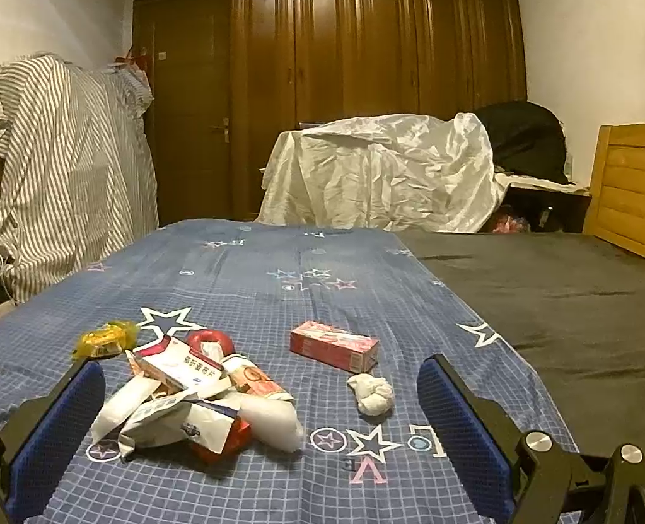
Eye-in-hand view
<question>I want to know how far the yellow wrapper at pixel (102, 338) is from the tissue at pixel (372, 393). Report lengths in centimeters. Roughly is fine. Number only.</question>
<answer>38</answer>
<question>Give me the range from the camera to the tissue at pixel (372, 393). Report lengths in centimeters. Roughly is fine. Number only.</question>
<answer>46</answer>
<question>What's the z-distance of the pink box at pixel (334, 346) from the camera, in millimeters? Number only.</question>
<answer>546</answer>
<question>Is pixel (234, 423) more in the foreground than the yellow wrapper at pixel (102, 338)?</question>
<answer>Yes</answer>
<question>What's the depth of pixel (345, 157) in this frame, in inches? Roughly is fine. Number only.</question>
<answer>67</answer>
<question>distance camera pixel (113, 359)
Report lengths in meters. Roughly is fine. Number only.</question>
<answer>0.49</answer>
